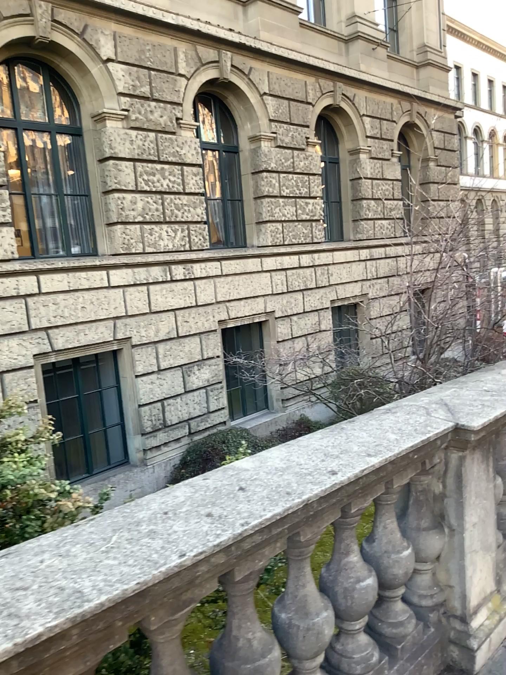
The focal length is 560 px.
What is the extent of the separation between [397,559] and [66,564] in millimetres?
1396

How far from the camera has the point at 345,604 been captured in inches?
74.8

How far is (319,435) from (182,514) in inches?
30.3

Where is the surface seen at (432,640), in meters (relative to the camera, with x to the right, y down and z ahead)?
(0.71, 1.23, 2.21)

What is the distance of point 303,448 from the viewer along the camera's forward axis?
180 cm

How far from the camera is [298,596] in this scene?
5.61ft

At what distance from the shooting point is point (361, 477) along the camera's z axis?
1.66 metres

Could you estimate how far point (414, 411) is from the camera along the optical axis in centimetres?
216

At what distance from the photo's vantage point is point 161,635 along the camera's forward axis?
130cm

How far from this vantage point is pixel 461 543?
2.25 metres

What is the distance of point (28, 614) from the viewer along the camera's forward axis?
0.96 m

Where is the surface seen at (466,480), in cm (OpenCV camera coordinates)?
(84, 59, 219)

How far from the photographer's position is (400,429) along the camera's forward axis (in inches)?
77.6

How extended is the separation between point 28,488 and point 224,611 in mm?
831

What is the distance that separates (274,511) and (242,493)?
12 cm

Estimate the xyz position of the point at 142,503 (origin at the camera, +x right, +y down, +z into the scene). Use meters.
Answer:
(-0.27, 0.42, 1.36)
